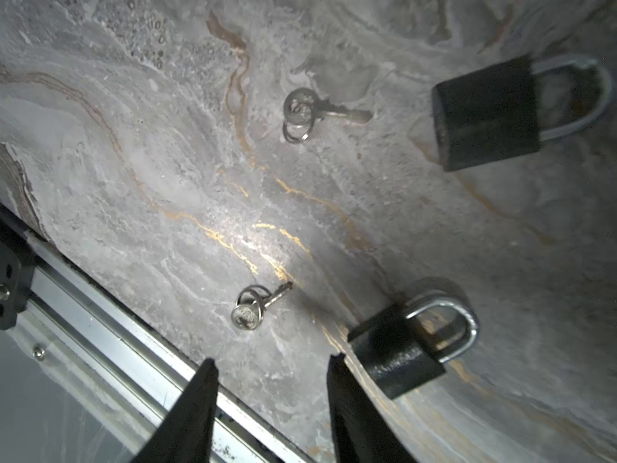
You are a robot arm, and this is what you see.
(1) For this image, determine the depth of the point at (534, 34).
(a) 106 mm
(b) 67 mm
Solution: a
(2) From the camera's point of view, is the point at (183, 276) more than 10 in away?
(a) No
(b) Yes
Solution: a
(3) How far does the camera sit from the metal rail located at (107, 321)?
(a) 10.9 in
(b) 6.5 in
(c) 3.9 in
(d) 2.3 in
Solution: b
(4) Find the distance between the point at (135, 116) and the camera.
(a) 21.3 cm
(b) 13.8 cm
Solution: b
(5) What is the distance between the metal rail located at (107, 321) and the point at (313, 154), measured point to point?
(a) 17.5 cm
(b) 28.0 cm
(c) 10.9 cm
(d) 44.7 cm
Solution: a
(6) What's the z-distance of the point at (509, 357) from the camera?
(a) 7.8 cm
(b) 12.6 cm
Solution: b
